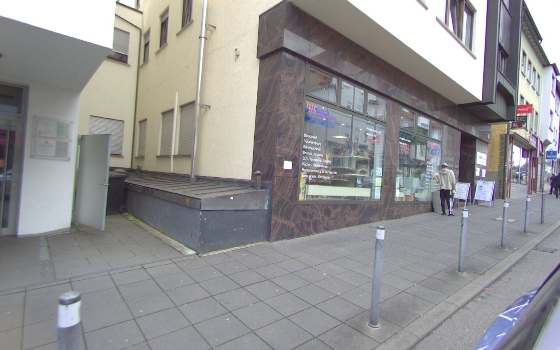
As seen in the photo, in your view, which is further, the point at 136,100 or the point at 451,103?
the point at 136,100

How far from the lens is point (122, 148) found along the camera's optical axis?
13116 millimetres

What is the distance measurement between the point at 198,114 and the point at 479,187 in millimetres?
12547

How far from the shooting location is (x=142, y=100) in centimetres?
1263

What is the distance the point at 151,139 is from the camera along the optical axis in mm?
11278

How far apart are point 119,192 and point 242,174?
151 inches

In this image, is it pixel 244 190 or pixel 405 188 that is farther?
pixel 405 188

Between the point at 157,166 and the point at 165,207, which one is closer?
the point at 165,207

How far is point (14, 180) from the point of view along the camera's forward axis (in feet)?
18.6

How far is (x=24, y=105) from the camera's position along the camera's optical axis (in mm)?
5740

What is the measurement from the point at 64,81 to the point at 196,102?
2.71 metres

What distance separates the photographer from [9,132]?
5.46 meters

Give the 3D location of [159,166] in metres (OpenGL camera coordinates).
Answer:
(-4.19, 0.19, -10.40)

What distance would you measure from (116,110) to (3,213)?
27.2ft

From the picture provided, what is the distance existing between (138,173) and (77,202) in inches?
226

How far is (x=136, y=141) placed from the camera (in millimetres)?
12922

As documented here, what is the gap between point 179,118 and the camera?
938cm

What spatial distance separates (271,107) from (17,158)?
509cm

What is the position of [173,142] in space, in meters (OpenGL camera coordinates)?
(-3.32, 0.92, -9.37)

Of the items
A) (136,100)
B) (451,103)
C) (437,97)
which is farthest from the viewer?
(136,100)

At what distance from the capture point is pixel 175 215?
5.39 metres

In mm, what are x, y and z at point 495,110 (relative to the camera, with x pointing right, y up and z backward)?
(8978, 2426, -11832)

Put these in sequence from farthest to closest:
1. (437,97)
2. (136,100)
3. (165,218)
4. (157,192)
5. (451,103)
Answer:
(136,100) > (451,103) > (437,97) > (157,192) > (165,218)
